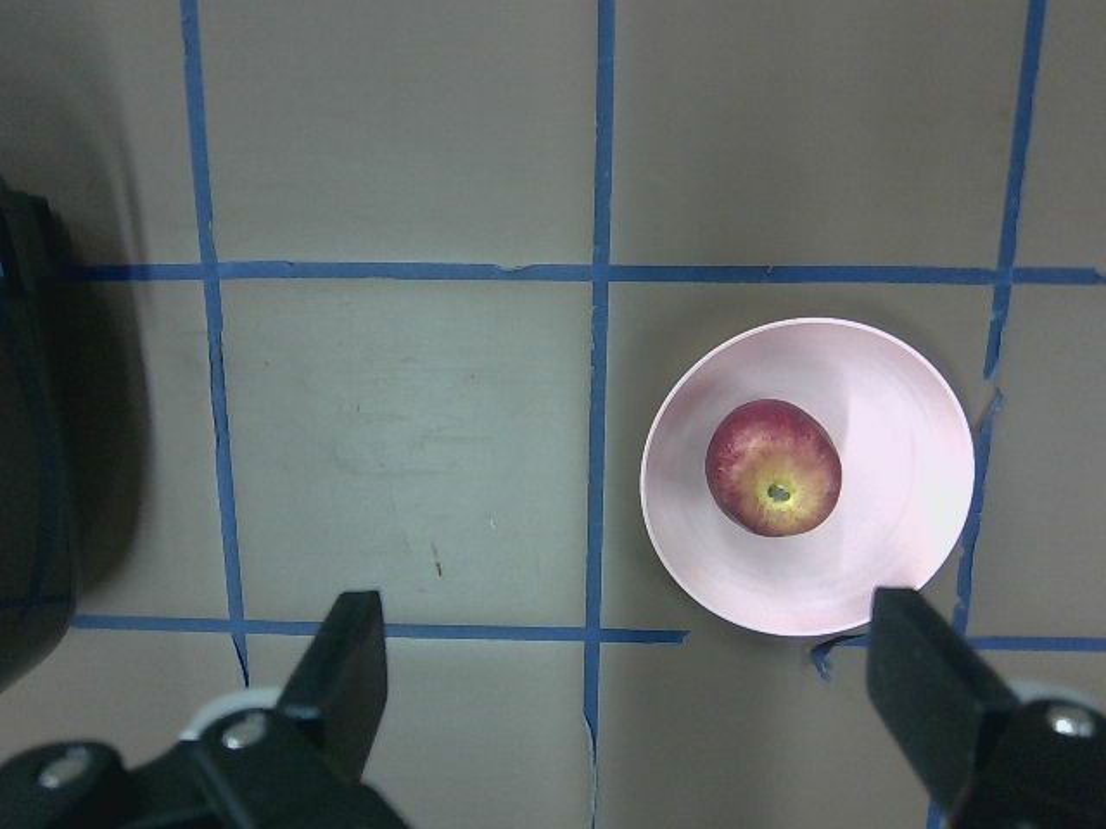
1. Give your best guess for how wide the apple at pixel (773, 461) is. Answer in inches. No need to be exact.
3 in.
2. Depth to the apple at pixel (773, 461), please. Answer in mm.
433 mm.
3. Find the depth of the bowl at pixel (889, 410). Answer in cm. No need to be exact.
49 cm.
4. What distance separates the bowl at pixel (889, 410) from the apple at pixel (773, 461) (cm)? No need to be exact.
11 cm.
